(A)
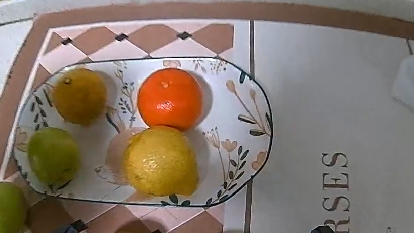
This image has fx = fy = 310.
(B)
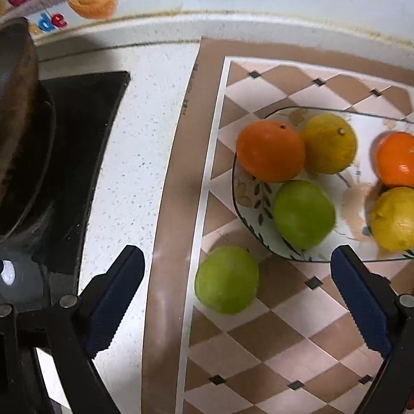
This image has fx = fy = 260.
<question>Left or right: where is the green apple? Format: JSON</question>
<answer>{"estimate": "right"}</answer>
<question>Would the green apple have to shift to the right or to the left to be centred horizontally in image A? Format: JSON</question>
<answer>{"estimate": "right"}</answer>
